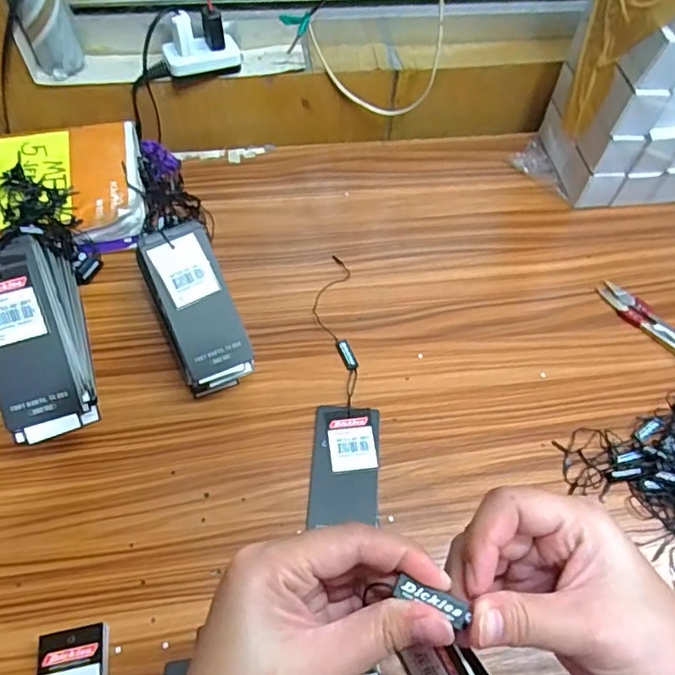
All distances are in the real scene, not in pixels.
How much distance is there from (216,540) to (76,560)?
0.305 ft

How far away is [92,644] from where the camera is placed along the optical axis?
346 mm

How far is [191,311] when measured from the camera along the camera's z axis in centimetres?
42.4

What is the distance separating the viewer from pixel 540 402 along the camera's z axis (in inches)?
18.23

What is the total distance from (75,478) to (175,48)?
0.41 meters

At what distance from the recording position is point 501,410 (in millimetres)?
458

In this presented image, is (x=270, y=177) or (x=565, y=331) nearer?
(x=565, y=331)

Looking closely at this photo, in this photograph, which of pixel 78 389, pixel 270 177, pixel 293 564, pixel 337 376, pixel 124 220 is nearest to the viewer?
pixel 293 564

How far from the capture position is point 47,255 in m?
0.43

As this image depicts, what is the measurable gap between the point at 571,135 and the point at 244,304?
1.222 feet

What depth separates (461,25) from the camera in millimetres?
619

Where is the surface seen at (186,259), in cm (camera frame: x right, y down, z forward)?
(-11.5, -5.9, 42.8)

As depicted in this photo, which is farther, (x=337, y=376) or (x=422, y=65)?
(x=422, y=65)

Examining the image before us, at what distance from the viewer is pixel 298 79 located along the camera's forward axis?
58.3 cm

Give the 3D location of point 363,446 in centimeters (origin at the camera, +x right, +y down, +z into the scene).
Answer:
(2.0, 8.3, 43.2)

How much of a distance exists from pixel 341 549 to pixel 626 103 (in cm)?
47.1

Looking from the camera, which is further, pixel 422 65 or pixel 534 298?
pixel 422 65

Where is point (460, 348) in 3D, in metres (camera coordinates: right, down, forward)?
(0.106, 0.010, 0.490)

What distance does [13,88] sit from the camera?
1.793ft

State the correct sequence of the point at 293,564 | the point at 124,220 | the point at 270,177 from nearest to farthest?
the point at 293,564
the point at 124,220
the point at 270,177

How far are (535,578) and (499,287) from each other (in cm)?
32.8

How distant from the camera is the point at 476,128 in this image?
66.3cm

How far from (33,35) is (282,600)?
0.56 m
